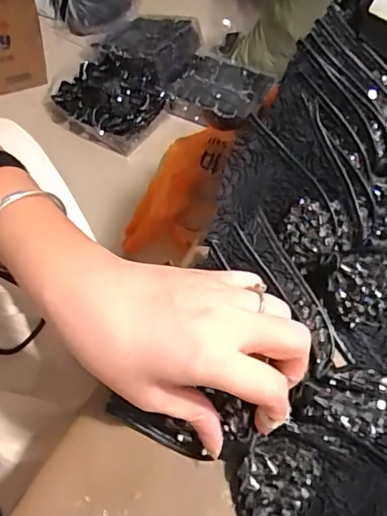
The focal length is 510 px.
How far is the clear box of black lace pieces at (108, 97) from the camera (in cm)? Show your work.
Endpoints: (147, 60), (81, 134)
True span ≈ 26.8 cm
Span in the image = sqrt((147 - 81)^2 + (134 - 60)^2) = 99 px
Distance = focal length * true span / span in the image = 510 * 26.8 / 99 = 138.1 cm
